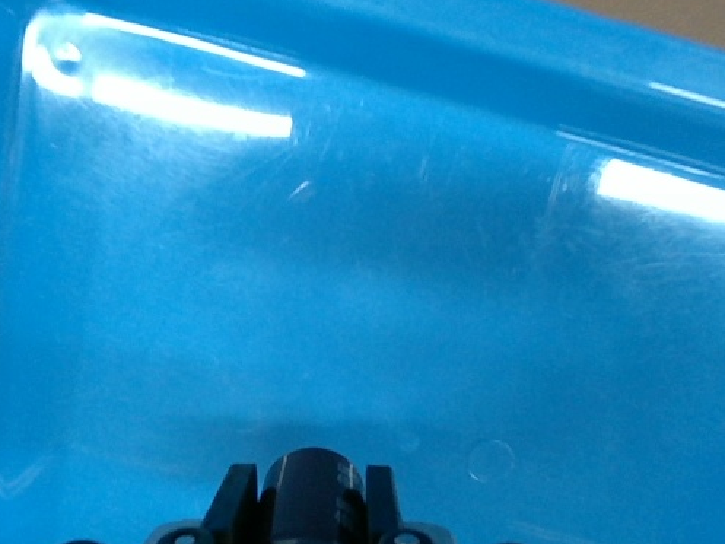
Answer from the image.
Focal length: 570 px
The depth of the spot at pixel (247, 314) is 18.0cm.
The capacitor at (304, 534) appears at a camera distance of 12.3cm.
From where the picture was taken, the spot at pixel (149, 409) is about 18.5cm away.
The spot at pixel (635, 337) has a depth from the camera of 18.6cm.
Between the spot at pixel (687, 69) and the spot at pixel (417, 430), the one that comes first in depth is the spot at pixel (687, 69).
